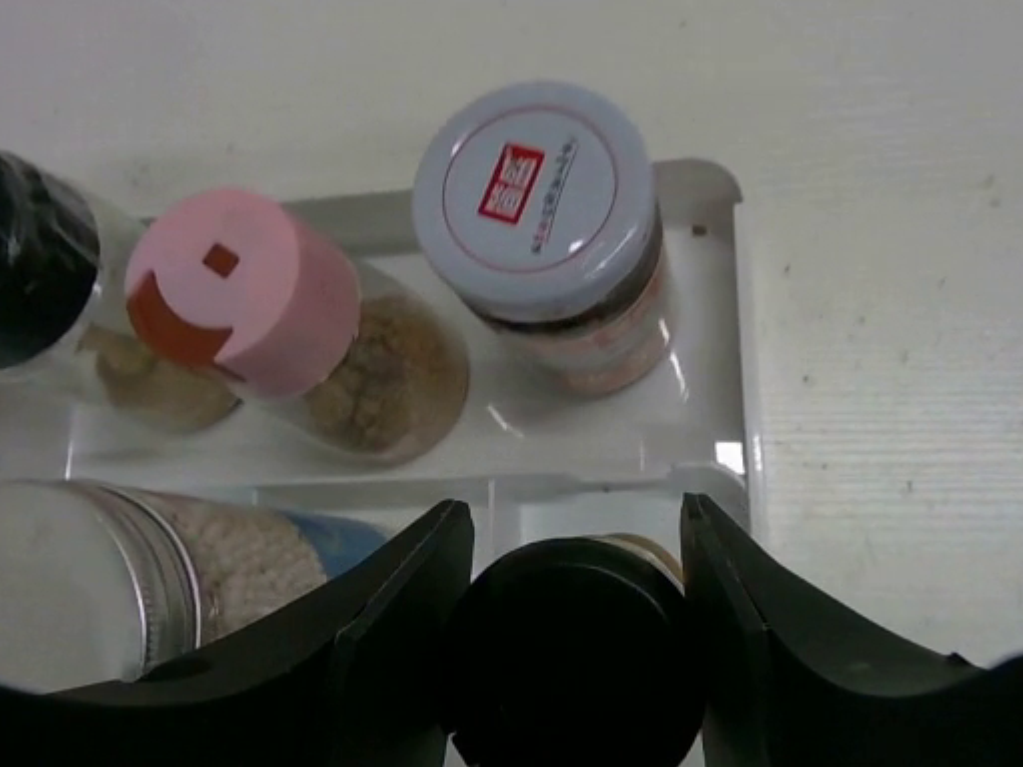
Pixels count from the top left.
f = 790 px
1. Please determine how far apart the silver-lidded jar @ x=59, y=575 and the black-capped jar @ x=569, y=677 are. (in cm)
8.6
2. Does the pink-capped bottle @ x=241, y=291 measure less than 2.4 cm from side to side?
nope
3. How far back from the lens is the white-lidded jar @ x=535, y=185, in cm?
19.3
4. How far are the tray @ x=735, y=395 and the dark-capped bottle @ x=9, y=257 from each other, in cm?
21.2
